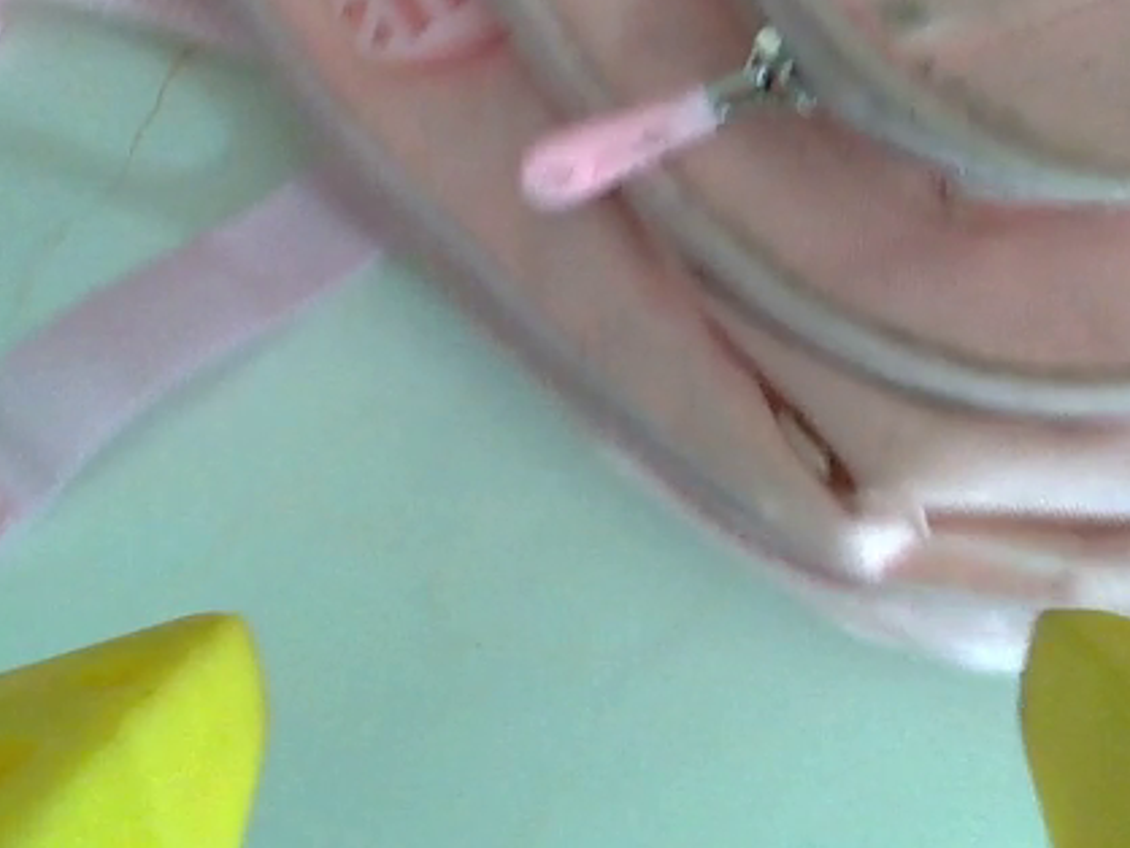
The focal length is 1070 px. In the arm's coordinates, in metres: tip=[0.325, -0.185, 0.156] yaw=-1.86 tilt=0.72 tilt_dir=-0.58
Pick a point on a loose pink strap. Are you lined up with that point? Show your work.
Loose pink strap: pixel (109, 384)
Going straight down, the gripper lands at: (483, 587)
Error right in the image ≈ -0.078 m
Error up in the image ≈ 0.041 m
Image right, in the arm's axes = (cos(yaw), sin(yaw)) = (cos(-1.86), sin(-1.86)) = (-0.285, -0.958)
Image up, in the arm's axes = (-sin(yaw), cos(yaw)) = (0.958, -0.285)
Move = error right × image right + error up × image up = -0.078 × (-0.285, -0.958) + 0.041 × (0.958, -0.285) = (0.062, 0.063) m
Target = tip + move = (0.325, -0.185) + (0.062, 0.063) = (0.387, -0.122) m
Distance to move = √(0.062² + 0.063²) = 0.088 m
Lined up (within 0.02 m)? 0.088 ≥ 0.02, so no
